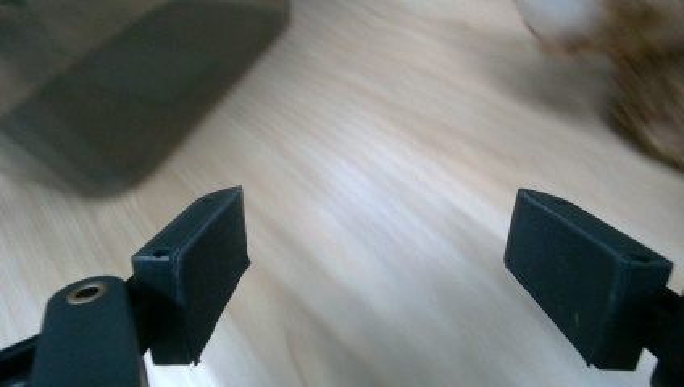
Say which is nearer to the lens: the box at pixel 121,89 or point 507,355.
point 507,355
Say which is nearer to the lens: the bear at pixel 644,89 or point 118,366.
point 118,366
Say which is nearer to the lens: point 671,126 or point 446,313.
point 446,313
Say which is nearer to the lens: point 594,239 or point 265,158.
point 594,239
